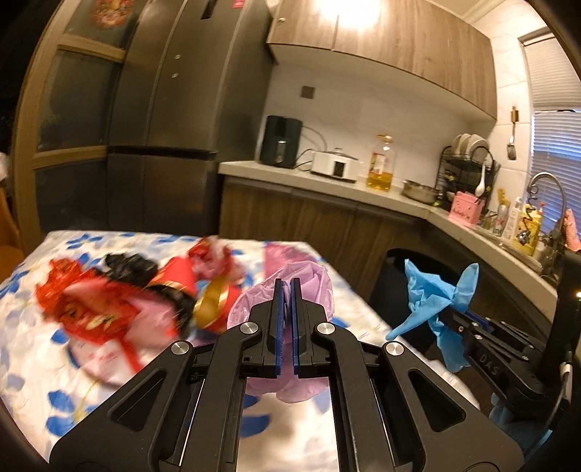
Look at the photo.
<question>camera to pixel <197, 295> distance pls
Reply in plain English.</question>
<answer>Maybe 278 mm.</answer>
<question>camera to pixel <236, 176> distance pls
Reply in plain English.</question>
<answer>Maybe 967 mm.</answer>
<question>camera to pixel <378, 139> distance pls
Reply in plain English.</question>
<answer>Maybe 1172 mm.</answer>
